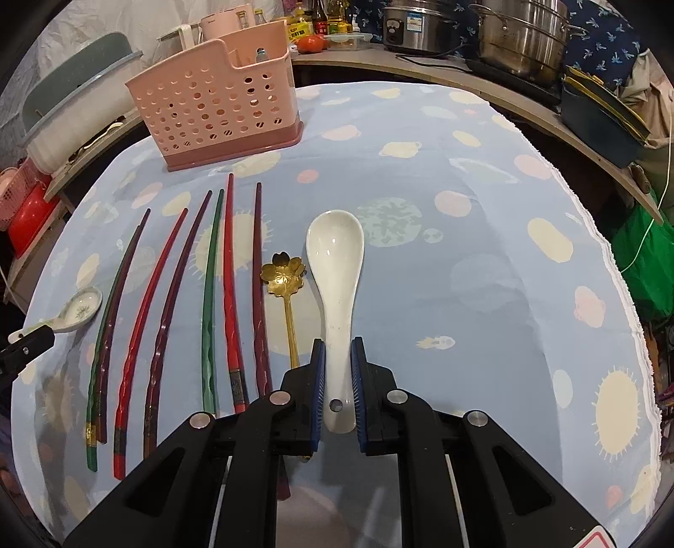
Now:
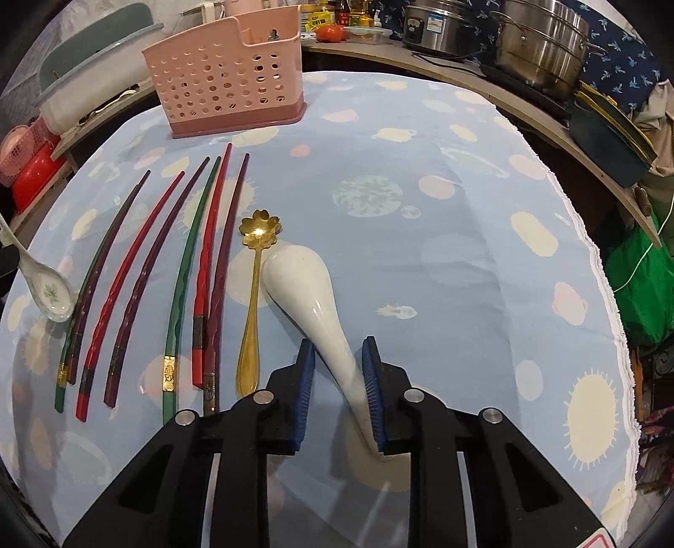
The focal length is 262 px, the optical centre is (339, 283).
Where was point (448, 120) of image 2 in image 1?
[449, 126]
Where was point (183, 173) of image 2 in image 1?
[187, 210]
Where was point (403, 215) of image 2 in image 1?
[426, 239]
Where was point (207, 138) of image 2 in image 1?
[205, 170]
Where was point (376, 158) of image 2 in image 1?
[388, 178]
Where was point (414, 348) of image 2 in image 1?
[457, 377]
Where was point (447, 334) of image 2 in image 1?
[485, 359]
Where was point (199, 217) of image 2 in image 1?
[212, 260]
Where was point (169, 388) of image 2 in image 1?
hidden
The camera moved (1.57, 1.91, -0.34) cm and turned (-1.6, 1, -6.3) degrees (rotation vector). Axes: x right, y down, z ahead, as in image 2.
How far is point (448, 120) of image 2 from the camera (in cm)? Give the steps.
Same point in image 1: (449, 126)
Lens distortion: too large to triangulate
Depth ≈ 25.7 cm
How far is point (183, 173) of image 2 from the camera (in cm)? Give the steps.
Same point in image 1: (187, 210)
Lens distortion: too large to triangulate
Depth ≈ 21.3 cm
